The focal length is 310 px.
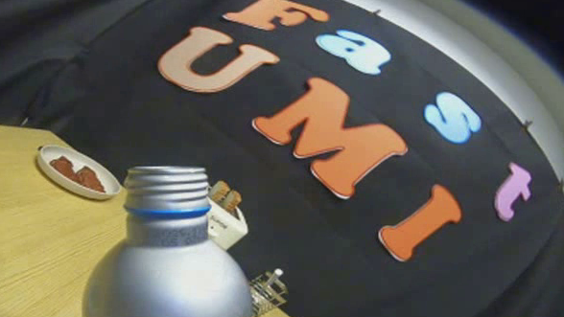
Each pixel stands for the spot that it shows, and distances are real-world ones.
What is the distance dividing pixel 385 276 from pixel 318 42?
85.0 cm

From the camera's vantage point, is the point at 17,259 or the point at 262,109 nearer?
the point at 17,259

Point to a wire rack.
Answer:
[268, 290]

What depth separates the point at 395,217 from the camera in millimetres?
890

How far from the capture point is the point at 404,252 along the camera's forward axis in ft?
2.869

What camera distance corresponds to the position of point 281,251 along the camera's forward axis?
2.818 ft

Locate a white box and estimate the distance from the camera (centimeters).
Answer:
[227,217], 63.0 centimeters

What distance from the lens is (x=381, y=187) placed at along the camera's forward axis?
90.5 cm

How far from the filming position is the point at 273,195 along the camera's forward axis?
0.885 m

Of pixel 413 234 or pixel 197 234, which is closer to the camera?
pixel 197 234

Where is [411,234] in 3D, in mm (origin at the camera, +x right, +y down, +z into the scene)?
(424, 224, 885)

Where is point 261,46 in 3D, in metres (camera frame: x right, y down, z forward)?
(-0.028, -0.426, 0.961)

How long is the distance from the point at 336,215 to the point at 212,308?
82.6 centimetres

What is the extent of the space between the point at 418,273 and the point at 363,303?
0.219m

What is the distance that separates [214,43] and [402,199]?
796 mm

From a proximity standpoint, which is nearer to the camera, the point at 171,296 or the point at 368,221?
the point at 171,296

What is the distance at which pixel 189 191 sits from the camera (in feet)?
0.322

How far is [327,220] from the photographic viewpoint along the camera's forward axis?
0.881 metres

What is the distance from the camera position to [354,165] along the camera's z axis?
910mm
